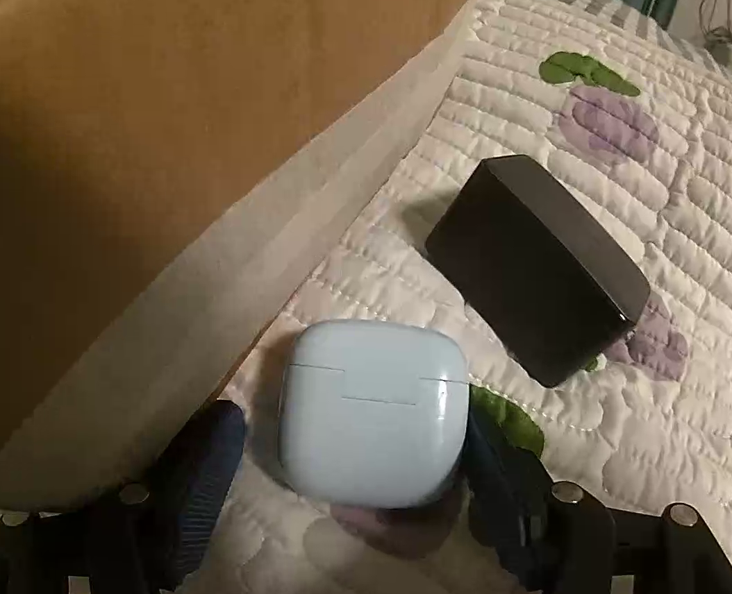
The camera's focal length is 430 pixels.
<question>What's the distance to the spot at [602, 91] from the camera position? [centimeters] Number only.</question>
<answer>16.5</answer>
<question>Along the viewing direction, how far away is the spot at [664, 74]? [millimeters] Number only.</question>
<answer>162</answer>
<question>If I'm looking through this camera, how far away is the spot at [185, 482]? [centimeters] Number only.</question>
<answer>7.4</answer>
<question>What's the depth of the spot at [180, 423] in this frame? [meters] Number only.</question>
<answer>0.087</answer>
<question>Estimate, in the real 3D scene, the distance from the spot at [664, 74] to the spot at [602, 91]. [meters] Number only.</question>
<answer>0.048</answer>
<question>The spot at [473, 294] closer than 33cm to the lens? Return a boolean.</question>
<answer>true</answer>
